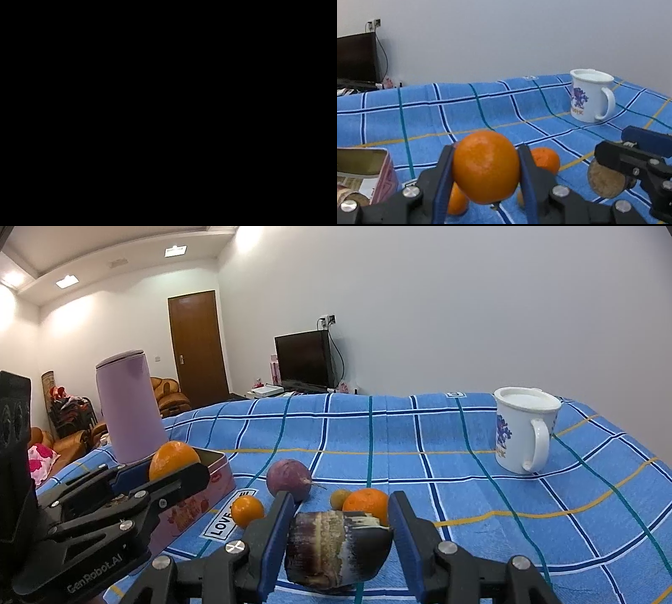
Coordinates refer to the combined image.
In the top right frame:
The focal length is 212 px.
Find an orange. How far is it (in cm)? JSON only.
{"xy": [485, 165], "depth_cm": 9.6}
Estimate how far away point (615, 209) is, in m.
0.061
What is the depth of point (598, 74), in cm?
42.5
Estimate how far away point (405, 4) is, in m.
1.507
